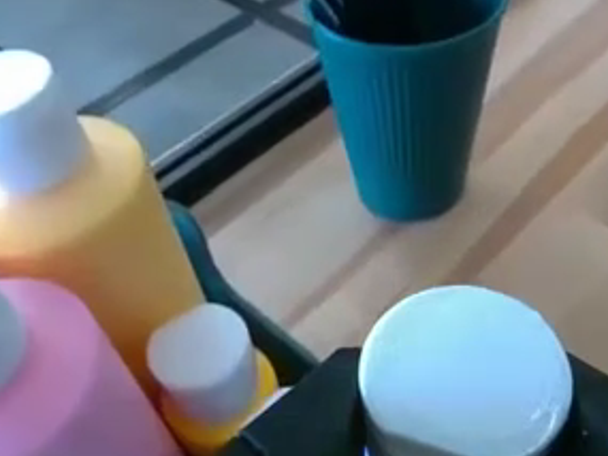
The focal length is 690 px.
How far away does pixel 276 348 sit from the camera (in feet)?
0.787

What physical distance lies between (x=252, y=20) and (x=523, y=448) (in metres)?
2.125

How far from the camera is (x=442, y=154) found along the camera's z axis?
11.93 inches

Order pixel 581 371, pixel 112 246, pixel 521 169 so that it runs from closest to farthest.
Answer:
pixel 581 371 < pixel 112 246 < pixel 521 169

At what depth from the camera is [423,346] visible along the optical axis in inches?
3.38

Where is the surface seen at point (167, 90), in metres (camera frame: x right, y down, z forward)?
(-0.354, -0.361, 1.913)

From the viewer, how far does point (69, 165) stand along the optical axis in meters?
0.171

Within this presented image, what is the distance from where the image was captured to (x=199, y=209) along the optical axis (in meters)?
0.365

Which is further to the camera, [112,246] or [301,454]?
[112,246]

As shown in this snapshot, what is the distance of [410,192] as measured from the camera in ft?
1.057

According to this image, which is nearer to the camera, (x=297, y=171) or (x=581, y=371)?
(x=581, y=371)

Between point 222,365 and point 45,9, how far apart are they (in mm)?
2347

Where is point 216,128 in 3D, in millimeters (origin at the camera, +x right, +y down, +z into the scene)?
(-45, -52, 375)

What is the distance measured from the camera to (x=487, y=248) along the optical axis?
0.321 meters

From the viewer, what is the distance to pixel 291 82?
39.5 cm
